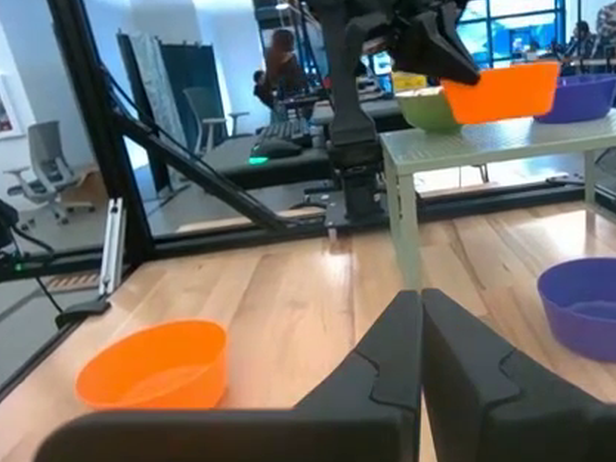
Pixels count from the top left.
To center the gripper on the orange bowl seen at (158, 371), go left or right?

For the orange bowl seen at (158, 371), it's left.

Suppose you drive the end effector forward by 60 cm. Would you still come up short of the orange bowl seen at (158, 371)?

No.

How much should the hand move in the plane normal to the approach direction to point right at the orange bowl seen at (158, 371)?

It's 21.1 cm to the left and 22.4 cm down in the gripper's frame.

